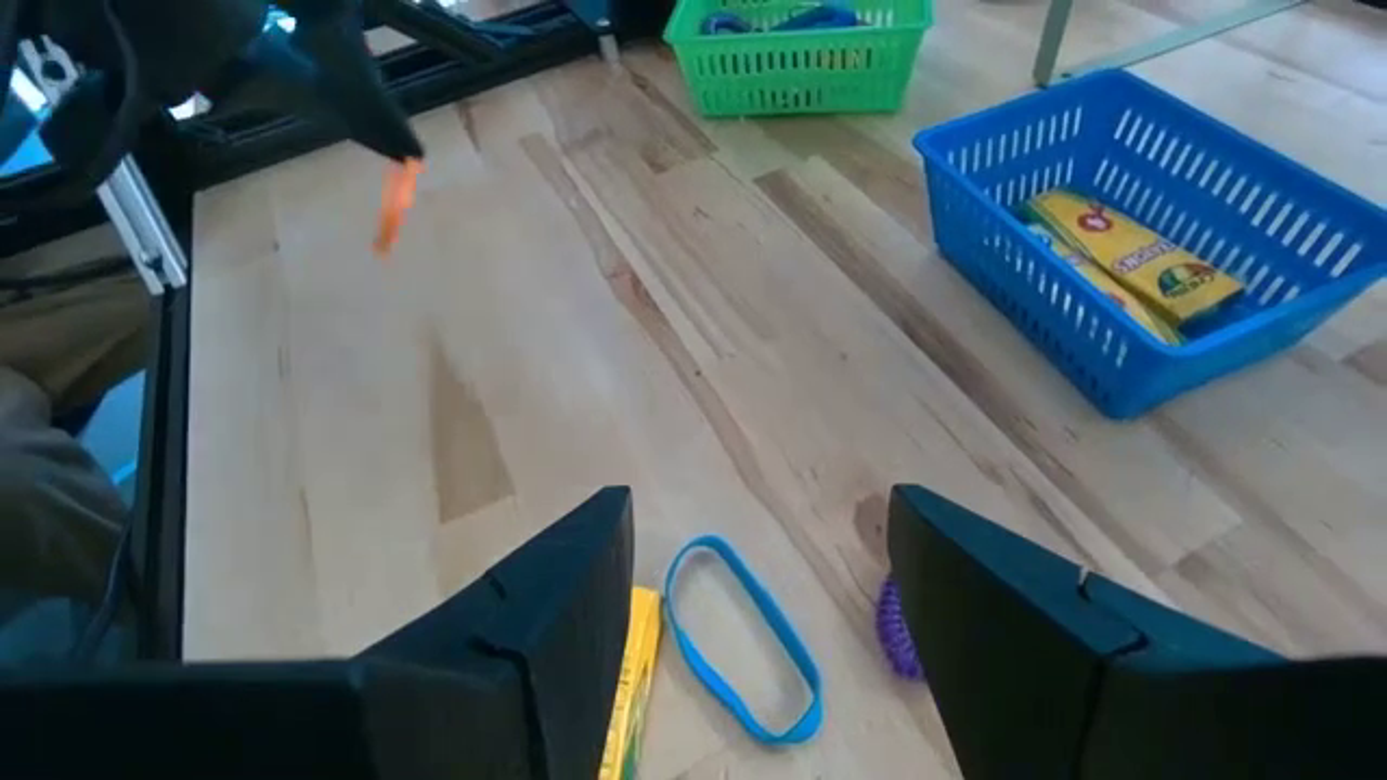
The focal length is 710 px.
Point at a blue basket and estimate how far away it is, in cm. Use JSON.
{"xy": [1095, 137], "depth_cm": 34.0}
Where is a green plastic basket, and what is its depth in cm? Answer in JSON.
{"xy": [807, 72], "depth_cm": 41.6}
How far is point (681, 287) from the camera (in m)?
0.354
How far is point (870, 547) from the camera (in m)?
0.253
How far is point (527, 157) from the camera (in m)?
0.452
